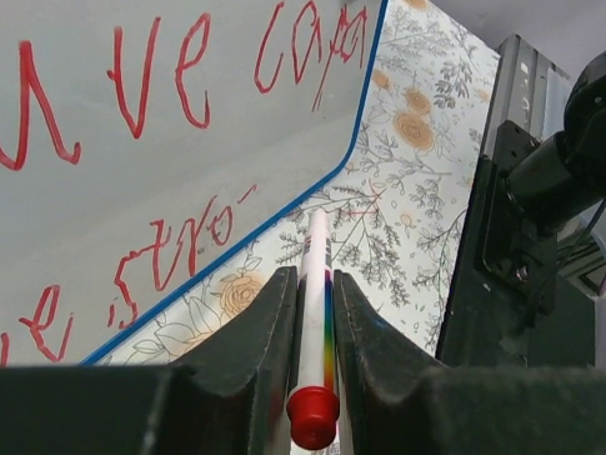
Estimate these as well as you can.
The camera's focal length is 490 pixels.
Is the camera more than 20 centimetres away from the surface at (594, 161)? Yes
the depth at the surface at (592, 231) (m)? 0.440 metres
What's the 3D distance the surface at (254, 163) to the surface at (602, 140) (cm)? 23.9 centimetres
